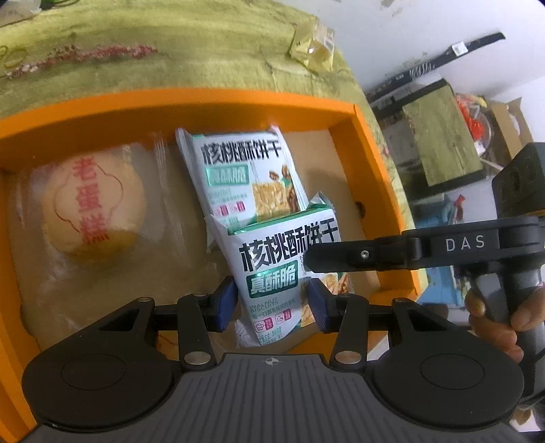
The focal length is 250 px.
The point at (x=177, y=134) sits 6.9 inches from the camera.
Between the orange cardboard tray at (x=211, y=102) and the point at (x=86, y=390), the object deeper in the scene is the orange cardboard tray at (x=211, y=102).
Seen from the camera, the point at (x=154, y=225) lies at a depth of 6.6 inches.
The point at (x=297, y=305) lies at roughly 6.2 inches from the camera.
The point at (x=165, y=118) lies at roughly 6.3 inches from the camera.
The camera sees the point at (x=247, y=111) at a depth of 7.8 inches.
